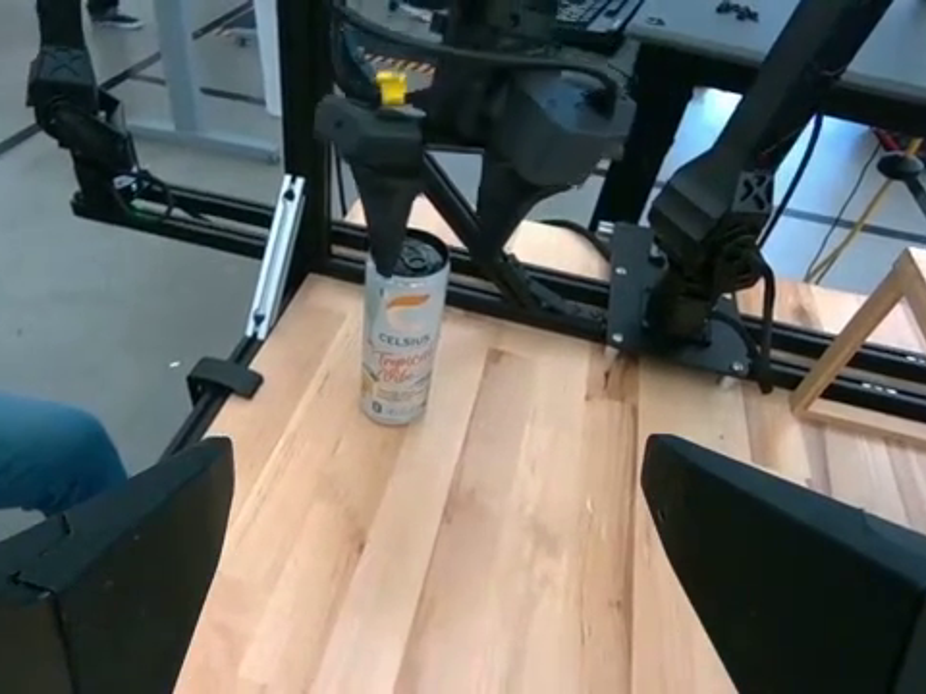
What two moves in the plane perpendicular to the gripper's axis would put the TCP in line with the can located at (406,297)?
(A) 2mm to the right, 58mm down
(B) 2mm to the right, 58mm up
(A) 2mm to the right, 58mm down
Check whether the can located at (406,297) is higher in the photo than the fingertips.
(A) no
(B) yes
(B) yes
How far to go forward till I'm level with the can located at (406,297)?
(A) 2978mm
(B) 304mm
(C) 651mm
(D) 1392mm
(B) 304mm
